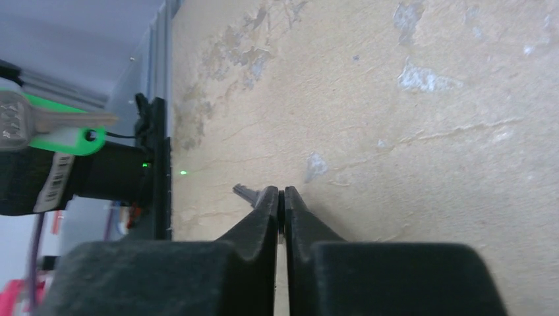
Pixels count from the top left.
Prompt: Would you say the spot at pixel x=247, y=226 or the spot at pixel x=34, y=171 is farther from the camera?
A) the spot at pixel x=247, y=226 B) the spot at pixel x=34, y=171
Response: B)

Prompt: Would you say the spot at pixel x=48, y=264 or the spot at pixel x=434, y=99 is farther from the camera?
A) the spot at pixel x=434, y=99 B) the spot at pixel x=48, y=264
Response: B)

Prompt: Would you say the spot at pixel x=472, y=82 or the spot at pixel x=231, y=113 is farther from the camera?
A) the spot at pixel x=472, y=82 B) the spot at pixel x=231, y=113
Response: B)

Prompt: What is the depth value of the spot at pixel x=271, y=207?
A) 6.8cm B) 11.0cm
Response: B)

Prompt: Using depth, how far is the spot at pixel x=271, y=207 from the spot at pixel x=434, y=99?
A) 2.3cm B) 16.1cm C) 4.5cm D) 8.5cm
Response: D)

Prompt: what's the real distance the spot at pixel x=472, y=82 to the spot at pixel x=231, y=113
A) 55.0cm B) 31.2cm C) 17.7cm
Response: C)

